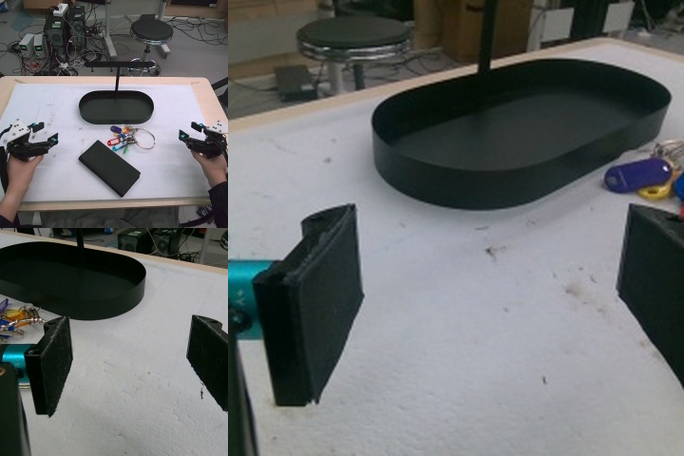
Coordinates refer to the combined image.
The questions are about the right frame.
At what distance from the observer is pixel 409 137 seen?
35.3 cm

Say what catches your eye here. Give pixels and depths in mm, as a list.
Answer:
- tray (521, 122): 390 mm

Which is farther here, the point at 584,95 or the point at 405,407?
the point at 584,95

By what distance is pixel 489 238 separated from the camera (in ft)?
0.82

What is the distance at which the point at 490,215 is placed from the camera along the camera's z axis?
270 mm

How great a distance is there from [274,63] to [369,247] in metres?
2.38

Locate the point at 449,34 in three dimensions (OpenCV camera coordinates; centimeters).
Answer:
(-4.2, -121.2, 258.5)

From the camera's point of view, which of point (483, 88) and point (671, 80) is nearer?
point (483, 88)

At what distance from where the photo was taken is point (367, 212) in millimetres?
269

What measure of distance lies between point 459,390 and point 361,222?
0.13 m

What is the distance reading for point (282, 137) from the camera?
0.35m

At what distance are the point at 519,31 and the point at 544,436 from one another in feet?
8.81

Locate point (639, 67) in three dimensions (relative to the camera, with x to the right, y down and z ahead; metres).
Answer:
(0.242, -0.212, 0.542)

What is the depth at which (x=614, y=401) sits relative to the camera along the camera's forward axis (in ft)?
0.56

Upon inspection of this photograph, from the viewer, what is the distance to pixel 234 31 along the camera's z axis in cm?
150.2

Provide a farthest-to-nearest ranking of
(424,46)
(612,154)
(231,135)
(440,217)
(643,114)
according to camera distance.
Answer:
1. (424,46)
2. (643,114)
3. (231,135)
4. (612,154)
5. (440,217)

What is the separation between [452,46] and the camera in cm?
255.7

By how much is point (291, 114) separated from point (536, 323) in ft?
1.02
